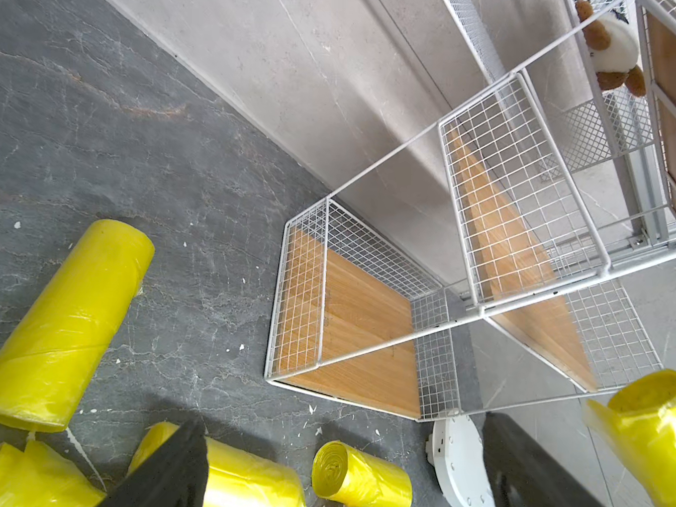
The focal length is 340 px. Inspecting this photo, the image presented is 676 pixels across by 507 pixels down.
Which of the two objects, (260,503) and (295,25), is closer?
(260,503)

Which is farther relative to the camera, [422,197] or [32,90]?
[422,197]

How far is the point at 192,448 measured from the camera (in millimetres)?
92

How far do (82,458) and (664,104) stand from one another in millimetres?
526

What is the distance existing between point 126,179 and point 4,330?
0.15m

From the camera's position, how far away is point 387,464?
1.311 ft

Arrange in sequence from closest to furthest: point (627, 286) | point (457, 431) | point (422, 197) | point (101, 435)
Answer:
point (101, 435)
point (457, 431)
point (422, 197)
point (627, 286)

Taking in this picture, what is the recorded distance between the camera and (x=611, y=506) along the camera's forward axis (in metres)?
0.59

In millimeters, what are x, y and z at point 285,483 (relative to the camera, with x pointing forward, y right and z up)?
(290, -44, -182)

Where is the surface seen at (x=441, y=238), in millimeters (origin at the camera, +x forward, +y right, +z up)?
(729, 225, 32)

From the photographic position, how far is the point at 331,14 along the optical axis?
407 millimetres

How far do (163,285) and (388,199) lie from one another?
435 millimetres

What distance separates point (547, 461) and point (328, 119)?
0.51 m

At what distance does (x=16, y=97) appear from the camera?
0.927 ft

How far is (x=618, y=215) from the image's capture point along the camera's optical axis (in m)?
0.66

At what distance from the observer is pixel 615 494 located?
59.2 centimetres

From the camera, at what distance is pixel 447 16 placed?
1.319 ft

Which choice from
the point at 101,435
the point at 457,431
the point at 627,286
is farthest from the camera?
the point at 627,286

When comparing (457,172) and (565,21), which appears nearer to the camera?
(457,172)

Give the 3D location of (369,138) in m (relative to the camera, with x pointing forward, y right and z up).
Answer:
(0.541, 0.052, 0.174)

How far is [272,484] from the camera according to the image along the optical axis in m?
0.28

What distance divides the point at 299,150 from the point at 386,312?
290 mm

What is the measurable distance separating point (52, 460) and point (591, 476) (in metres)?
0.82
